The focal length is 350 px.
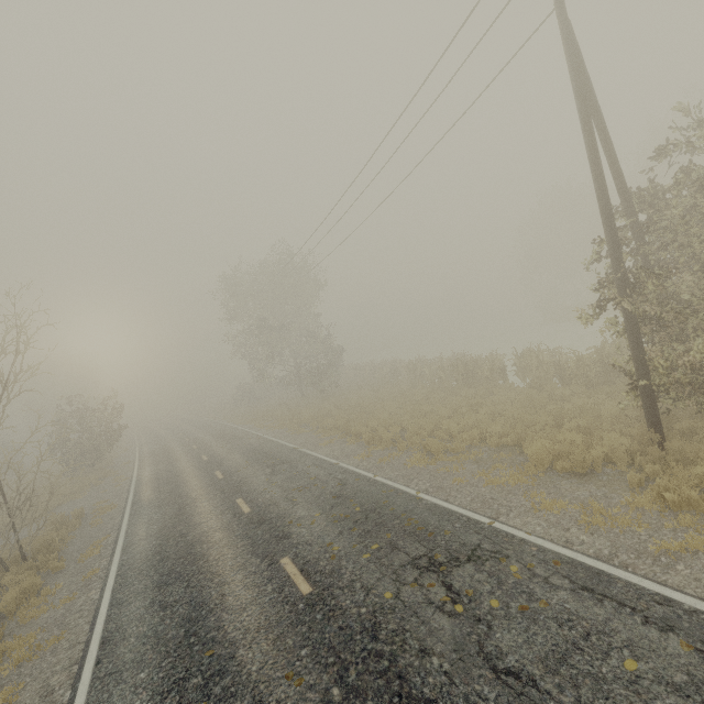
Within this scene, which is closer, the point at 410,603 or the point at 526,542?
the point at 410,603

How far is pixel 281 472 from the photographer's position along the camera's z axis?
1373 cm

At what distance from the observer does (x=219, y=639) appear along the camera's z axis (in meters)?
5.88

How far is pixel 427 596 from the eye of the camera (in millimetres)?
5551

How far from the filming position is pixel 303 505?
10148mm

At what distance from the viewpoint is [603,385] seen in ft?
44.0

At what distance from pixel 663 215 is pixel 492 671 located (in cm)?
1163

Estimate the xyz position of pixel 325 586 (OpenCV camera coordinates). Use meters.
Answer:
(-0.49, 4.28, 6.42)

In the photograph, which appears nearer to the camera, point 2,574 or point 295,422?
point 2,574

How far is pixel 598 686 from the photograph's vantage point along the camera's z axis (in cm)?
372

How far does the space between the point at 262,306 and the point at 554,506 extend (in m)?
26.6

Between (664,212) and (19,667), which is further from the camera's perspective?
(664,212)

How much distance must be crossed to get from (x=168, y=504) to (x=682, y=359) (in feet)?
55.8

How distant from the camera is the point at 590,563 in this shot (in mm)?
5453

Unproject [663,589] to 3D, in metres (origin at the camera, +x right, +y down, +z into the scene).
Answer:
(4.18, 3.18, 4.71)

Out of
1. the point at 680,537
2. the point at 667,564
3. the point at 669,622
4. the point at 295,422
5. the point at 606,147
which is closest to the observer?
the point at 669,622

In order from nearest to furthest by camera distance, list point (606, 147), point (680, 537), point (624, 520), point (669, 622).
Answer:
point (669, 622) < point (680, 537) < point (624, 520) < point (606, 147)

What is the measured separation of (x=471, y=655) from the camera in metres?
4.42

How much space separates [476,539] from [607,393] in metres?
9.12

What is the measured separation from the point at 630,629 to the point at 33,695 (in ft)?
31.2

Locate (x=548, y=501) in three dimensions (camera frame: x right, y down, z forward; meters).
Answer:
(4.08, 3.10, 7.31)

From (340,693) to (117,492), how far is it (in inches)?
765
